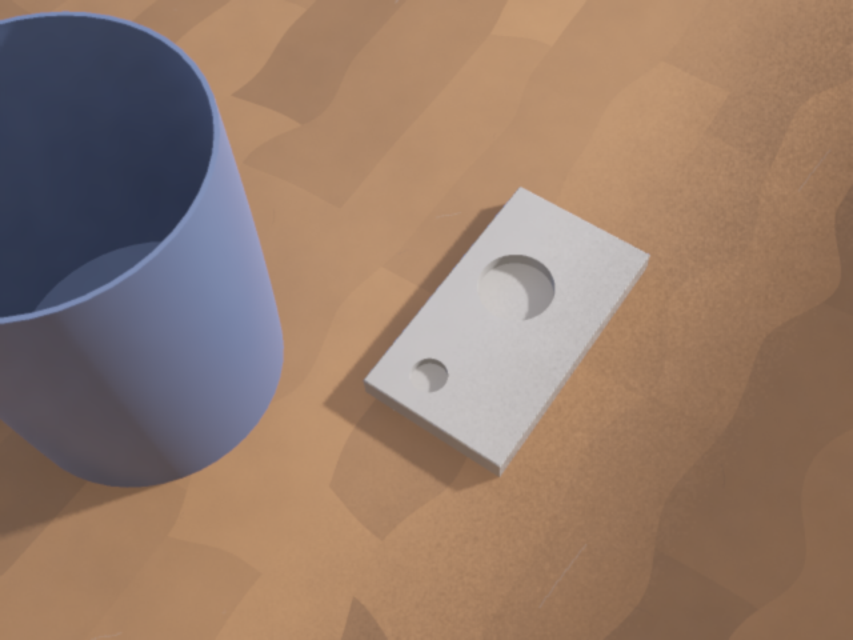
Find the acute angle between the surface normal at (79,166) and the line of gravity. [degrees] 89°
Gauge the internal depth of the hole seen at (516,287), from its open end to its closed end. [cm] 0.7 centimetres
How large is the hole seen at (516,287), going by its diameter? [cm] 3.2 centimetres
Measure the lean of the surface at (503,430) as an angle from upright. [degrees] 90°
